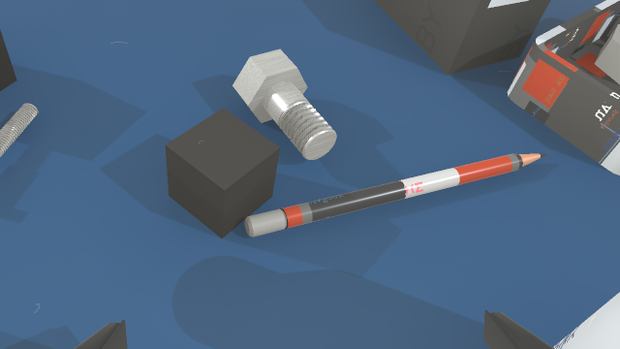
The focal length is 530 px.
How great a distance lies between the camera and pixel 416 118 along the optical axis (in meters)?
0.24

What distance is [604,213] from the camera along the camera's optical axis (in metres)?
0.22

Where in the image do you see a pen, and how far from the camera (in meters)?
(384, 194), 0.200 meters

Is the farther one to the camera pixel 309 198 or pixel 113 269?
pixel 309 198

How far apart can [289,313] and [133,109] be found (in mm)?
109

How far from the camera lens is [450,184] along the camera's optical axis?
8.34 inches

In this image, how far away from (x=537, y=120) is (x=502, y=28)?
0.05 m

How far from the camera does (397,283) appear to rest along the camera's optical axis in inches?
7.19

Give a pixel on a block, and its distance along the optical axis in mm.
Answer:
[221, 171], 169 mm

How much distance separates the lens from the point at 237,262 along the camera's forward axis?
0.18 meters

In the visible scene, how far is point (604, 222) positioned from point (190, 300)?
0.551ft

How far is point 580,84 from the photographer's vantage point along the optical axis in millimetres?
232

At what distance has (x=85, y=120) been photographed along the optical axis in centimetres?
21.0

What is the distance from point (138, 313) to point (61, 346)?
0.073ft

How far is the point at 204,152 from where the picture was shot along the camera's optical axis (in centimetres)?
17.3

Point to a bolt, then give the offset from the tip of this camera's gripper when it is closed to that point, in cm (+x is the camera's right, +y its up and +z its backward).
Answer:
(284, 102), offset (-0.9, 6.9, -6.7)

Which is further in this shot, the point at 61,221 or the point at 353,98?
the point at 353,98

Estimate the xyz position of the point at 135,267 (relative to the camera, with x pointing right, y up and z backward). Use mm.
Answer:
(-57, -30, -171)

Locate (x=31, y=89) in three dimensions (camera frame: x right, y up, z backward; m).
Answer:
(-0.114, 0.035, -0.216)

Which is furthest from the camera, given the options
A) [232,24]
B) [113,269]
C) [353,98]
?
[232,24]
